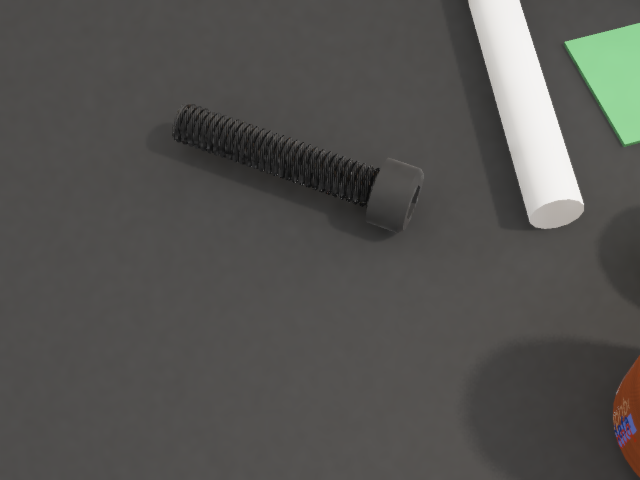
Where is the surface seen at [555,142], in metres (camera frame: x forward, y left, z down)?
(0.441, -0.108, -0.045)

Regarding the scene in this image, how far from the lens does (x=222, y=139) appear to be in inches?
17.52

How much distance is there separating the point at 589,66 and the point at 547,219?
0.336ft

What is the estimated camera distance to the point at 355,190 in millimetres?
433

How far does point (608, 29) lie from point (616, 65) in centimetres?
2.7

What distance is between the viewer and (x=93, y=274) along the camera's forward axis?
43.4 centimetres

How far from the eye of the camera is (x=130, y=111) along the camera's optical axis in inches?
18.92

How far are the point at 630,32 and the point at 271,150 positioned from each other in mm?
206

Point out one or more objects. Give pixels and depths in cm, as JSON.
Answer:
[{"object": "bolt", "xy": [306, 165], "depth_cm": 43.7}]

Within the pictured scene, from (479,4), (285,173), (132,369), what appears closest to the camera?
(132,369)

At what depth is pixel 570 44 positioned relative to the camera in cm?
50.0

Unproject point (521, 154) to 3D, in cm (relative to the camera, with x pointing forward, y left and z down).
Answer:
(44.3, -9.3, -3.9)

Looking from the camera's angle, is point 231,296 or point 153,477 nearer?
point 153,477

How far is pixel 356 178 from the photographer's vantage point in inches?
16.95

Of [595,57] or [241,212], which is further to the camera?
[595,57]

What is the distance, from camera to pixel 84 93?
0.49 m

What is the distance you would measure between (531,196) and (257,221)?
0.13m

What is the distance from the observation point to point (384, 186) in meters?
0.42
